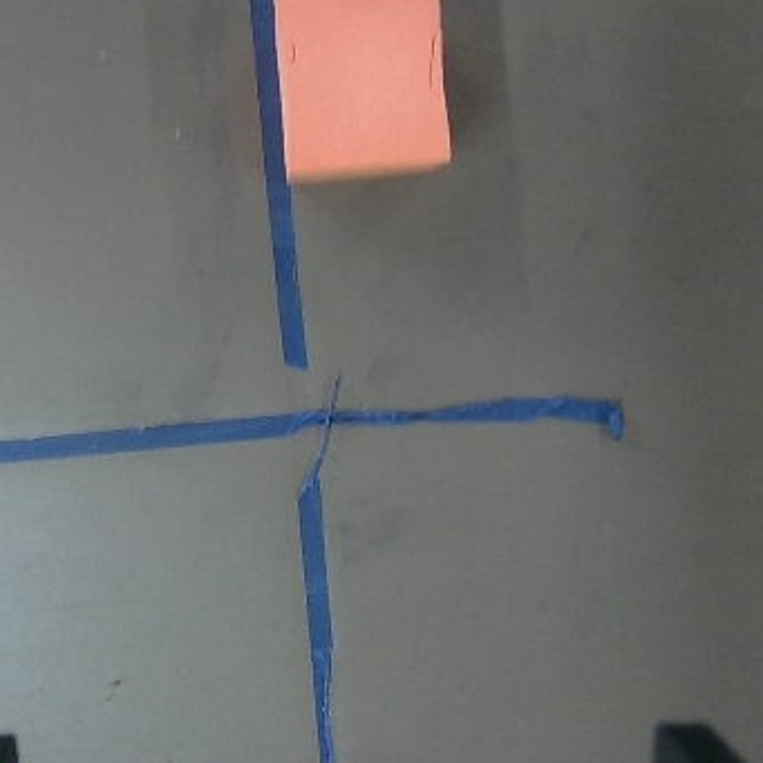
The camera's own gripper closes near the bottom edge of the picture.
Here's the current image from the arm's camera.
Relative to the gripper's fingertips, the orange block located at (x=361, y=50) is positioned 1 in to the right, 6 in up and 9 in forward.
